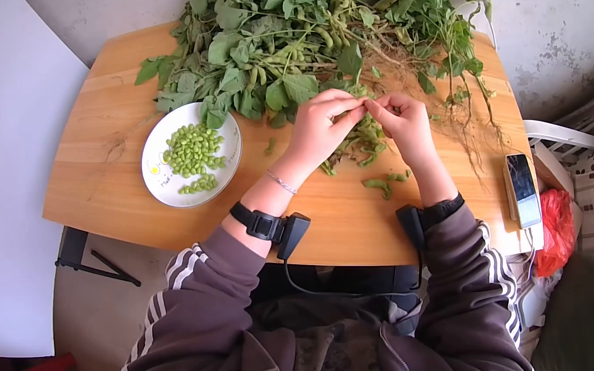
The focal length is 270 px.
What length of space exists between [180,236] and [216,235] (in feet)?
0.386

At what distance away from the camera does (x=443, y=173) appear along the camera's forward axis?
13.50 inches

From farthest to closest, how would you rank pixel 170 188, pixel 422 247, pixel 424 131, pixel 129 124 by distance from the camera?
pixel 129 124
pixel 170 188
pixel 422 247
pixel 424 131

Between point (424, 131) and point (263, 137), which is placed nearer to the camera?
point (424, 131)

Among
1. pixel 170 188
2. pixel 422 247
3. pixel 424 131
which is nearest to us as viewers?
pixel 424 131

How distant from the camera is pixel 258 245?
14.43 inches

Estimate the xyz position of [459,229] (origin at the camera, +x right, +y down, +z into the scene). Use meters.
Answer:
(0.228, 0.065, 0.324)

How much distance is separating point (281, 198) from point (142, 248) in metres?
0.984

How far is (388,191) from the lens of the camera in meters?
0.425

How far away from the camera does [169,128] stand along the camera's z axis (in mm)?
469

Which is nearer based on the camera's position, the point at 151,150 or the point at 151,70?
the point at 151,150

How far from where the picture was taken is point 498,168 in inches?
16.51

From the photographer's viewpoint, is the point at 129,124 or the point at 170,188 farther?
the point at 129,124

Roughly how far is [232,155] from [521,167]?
559mm

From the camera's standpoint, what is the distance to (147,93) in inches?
20.46

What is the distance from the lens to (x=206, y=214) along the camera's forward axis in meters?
0.438

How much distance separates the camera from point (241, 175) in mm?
456

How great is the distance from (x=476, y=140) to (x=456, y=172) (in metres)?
0.087

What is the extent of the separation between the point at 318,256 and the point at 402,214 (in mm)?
144

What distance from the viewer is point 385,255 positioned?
1.309 ft

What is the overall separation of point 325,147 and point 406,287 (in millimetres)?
376

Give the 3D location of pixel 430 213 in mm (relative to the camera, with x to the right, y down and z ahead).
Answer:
(193, 42, 352)

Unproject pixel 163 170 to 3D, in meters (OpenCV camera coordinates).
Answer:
(-0.251, -0.026, 0.457)
